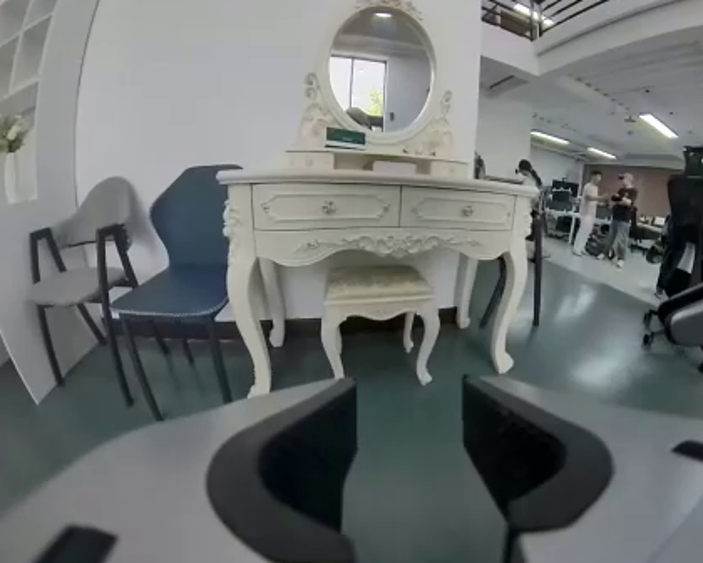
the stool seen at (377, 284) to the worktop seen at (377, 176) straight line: 32 cm
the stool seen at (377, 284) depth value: 77 cm
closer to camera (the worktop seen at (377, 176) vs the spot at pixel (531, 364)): The worktop seen at (377, 176)
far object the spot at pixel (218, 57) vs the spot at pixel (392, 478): The spot at pixel (218, 57)
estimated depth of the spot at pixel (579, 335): 101 cm
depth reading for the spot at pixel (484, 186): 62 cm
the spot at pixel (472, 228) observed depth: 67 cm
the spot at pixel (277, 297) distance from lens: 107 cm
